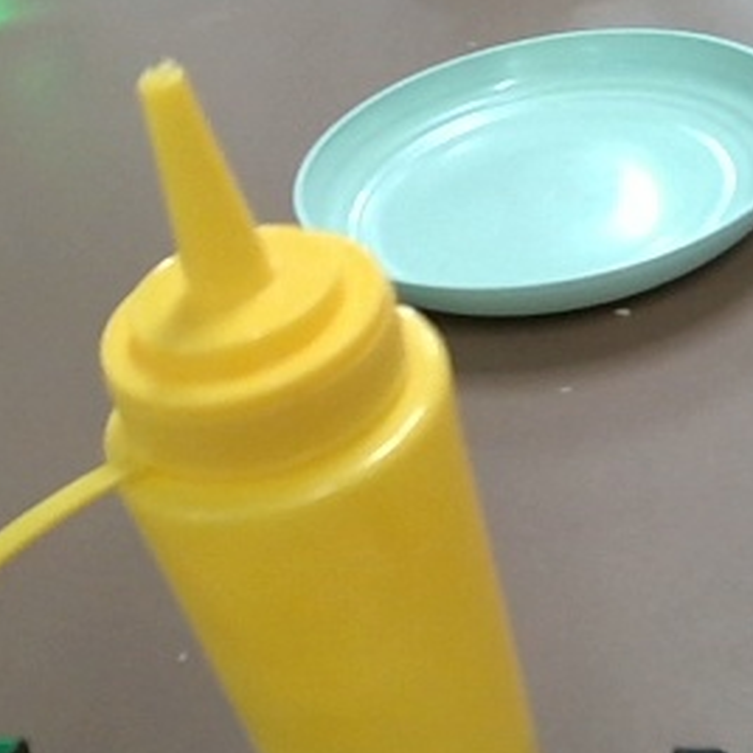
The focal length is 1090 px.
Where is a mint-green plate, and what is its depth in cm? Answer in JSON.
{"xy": [560, 172], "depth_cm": 43.8}
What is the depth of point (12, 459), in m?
0.375
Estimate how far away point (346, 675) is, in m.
0.148
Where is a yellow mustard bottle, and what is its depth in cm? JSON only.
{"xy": [287, 442], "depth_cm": 12.6}
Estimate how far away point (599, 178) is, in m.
0.428
